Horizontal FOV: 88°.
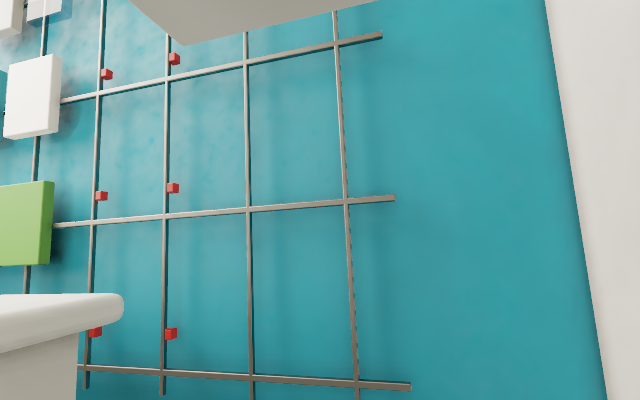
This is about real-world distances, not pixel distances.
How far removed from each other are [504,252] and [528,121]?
259 mm

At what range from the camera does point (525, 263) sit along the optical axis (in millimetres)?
615

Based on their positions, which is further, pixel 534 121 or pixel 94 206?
pixel 94 206

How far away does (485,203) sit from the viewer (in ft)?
2.117

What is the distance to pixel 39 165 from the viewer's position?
98.3 cm

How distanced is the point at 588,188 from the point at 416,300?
357mm

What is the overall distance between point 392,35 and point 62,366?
868 mm

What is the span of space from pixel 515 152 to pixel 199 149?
0.715 m

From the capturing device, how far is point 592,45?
514 millimetres

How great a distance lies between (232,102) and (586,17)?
28.08 inches

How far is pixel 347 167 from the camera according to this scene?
2.390ft

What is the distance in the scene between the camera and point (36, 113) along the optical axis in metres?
0.905

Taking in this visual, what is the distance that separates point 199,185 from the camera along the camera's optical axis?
82.5 centimetres

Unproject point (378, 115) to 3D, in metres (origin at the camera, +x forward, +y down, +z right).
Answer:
(0.724, -0.186, 0.128)

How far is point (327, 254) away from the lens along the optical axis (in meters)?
0.717

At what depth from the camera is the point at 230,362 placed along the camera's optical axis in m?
0.746

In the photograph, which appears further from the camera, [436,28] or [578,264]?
[436,28]

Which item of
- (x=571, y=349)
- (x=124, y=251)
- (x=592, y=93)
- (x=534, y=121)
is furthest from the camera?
(x=124, y=251)

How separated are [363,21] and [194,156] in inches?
20.57

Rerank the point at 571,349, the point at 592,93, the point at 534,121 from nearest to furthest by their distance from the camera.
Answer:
the point at 592,93 → the point at 571,349 → the point at 534,121

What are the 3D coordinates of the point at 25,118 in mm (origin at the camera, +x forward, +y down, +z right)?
(914, -226, -817)

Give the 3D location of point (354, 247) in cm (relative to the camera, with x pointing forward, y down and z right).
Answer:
(70.3, 10.1, 7.4)

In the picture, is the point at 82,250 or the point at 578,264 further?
the point at 82,250
